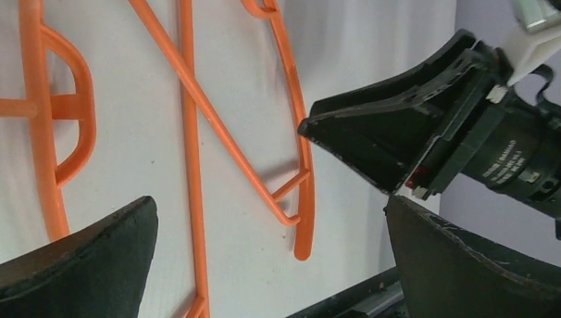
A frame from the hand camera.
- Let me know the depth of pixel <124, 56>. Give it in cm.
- 19.4 centimetres
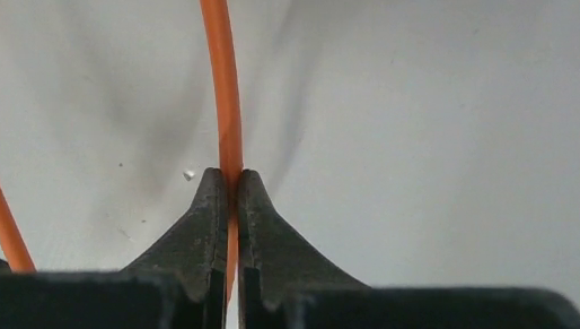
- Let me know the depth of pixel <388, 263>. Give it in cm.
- 20.8 centimetres
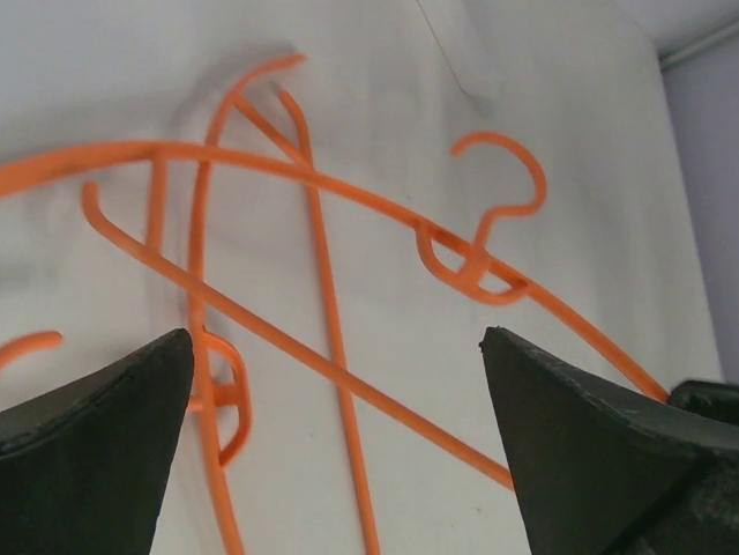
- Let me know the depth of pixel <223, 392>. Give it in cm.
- 23.3 centimetres
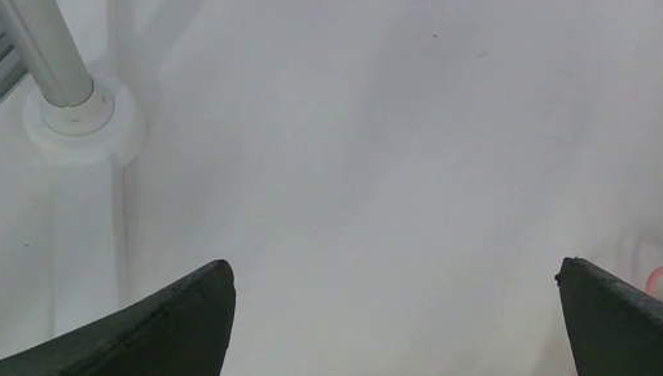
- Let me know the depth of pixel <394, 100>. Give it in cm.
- 36.4 centimetres
